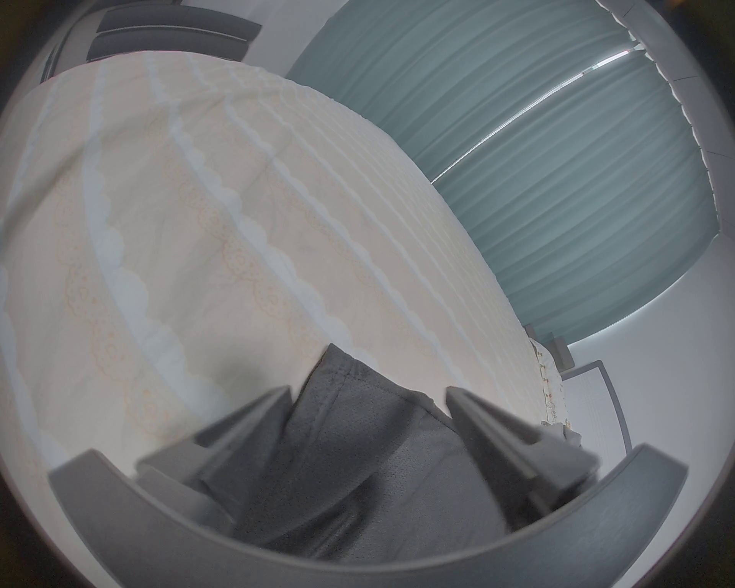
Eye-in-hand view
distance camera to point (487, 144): 92 cm
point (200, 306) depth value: 7 cm
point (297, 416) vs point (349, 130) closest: point (297, 416)
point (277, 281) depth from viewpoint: 11 cm
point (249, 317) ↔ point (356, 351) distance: 7 cm
